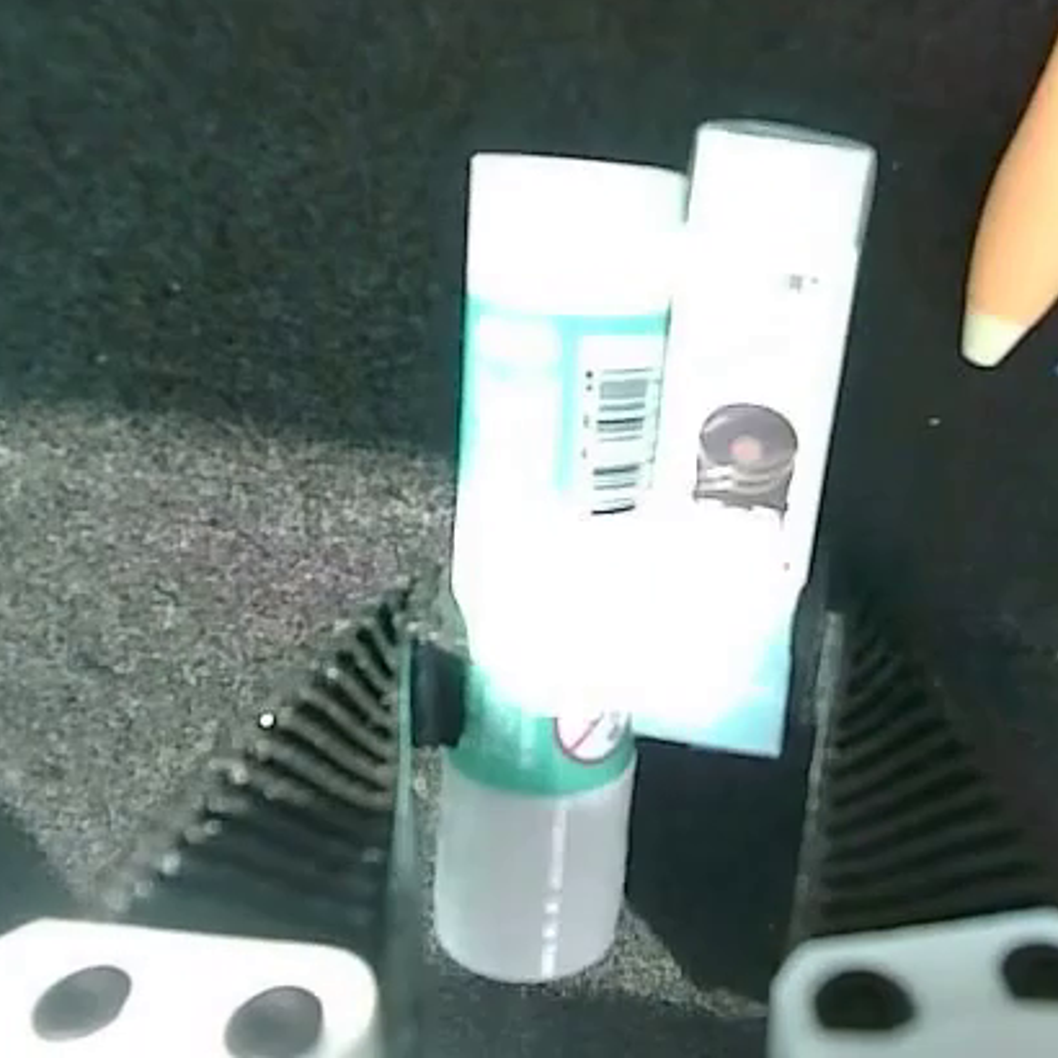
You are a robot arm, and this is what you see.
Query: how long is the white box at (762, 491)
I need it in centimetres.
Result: Roughly 6.4 cm.
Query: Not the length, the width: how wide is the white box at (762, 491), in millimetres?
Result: Roughly 16 mm.
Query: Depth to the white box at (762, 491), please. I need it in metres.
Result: Roughly 0.116 m.
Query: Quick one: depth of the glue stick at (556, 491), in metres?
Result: Roughly 0.115 m.
